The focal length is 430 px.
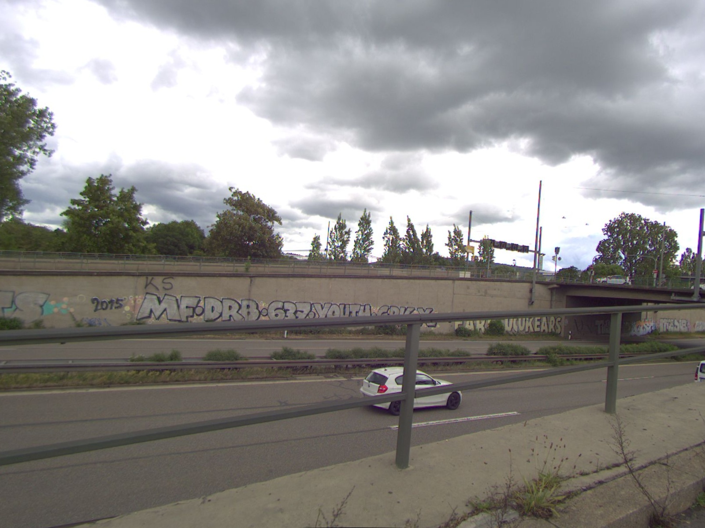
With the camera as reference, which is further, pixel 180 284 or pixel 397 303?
pixel 397 303

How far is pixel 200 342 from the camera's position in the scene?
26757 millimetres

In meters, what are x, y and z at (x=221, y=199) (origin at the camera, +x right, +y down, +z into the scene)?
(-13.24, -6.28, 44.23)

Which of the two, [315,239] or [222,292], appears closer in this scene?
[222,292]

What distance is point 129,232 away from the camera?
37138 mm

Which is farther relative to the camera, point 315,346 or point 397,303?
point 397,303

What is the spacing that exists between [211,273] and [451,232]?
1547 inches

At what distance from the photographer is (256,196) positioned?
4430 cm

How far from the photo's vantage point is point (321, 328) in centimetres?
3718

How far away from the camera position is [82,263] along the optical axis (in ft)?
112

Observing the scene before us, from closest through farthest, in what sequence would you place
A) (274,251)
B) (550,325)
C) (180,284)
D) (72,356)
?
(72,356), (180,284), (274,251), (550,325)

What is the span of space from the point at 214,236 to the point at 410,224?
1222 inches

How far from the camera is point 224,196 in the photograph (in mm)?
44110

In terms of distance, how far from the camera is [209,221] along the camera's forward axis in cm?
4179

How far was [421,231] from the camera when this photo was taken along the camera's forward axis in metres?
58.1

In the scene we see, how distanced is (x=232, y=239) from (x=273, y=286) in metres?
9.70

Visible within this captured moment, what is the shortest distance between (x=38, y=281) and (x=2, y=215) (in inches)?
700

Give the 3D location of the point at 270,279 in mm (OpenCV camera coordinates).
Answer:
(-6600, 1220, 35224)

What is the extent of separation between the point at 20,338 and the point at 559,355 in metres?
33.1

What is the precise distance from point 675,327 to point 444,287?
56.6 metres

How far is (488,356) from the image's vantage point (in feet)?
89.7

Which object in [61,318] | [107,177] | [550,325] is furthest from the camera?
[550,325]

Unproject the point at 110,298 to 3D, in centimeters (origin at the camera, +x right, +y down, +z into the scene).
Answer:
(-1628, 221, 2931)
